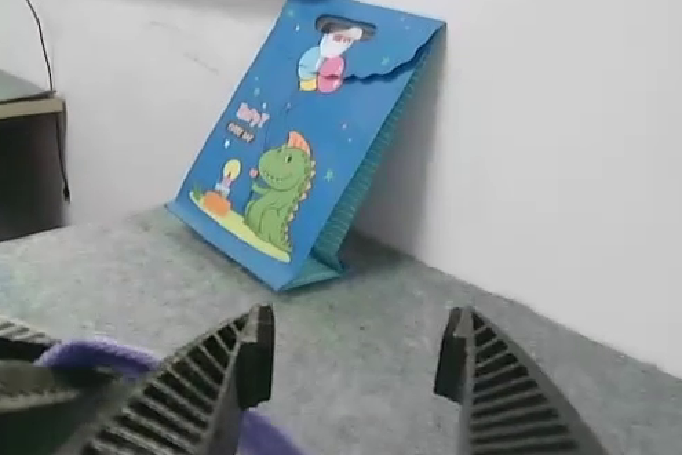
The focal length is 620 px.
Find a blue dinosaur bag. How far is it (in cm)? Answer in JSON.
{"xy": [303, 134], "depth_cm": 56.3}
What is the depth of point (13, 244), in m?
0.587
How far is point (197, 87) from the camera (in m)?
0.824
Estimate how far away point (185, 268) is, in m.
0.559
